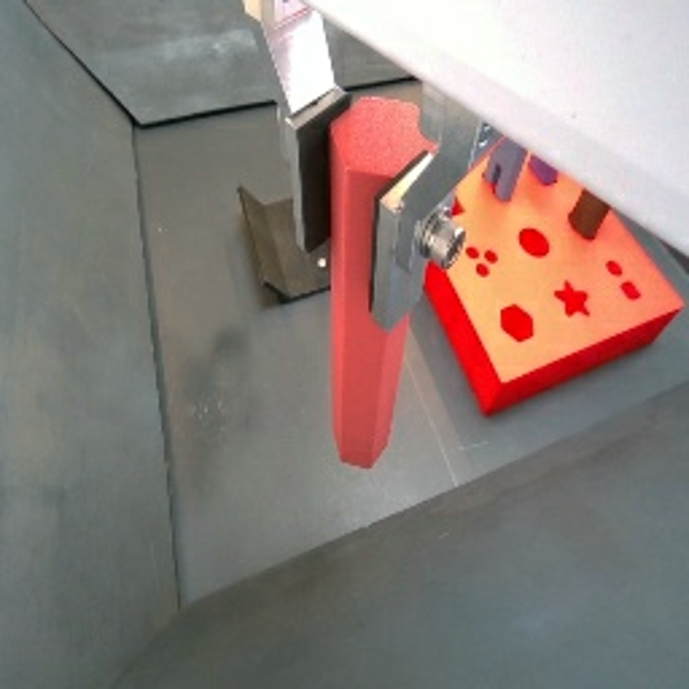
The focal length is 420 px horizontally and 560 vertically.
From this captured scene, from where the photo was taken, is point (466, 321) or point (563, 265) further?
point (563, 265)

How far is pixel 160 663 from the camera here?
0.28m

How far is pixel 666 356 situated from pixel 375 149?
19.65 inches

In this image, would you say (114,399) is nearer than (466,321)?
Yes

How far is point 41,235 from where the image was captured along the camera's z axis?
386mm

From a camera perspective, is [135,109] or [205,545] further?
[135,109]

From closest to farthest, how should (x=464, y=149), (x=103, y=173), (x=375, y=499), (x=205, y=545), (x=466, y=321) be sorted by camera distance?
(x=464, y=149)
(x=205, y=545)
(x=375, y=499)
(x=466, y=321)
(x=103, y=173)

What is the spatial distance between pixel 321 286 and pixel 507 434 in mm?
228

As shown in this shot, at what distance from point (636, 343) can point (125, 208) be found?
59.2 centimetres

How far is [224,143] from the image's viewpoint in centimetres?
59.0

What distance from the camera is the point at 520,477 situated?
14.43 inches

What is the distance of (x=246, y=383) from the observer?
42.4 cm

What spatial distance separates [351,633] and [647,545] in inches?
7.51

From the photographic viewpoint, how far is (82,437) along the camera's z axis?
32.7cm

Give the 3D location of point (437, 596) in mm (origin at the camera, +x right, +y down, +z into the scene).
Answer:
(65, 122, 269)

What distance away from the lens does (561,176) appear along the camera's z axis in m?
0.52

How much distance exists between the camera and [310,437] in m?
0.40

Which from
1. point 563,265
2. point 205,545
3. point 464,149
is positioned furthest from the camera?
point 563,265

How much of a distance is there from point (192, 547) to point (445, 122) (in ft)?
1.12

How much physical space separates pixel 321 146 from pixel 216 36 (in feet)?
1.91

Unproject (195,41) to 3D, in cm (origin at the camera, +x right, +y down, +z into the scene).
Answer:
(-20.5, -32.8, 60.2)

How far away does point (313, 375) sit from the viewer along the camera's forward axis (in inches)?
17.03

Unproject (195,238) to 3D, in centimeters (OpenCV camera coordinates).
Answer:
(-17.2, -9.7, 50.9)
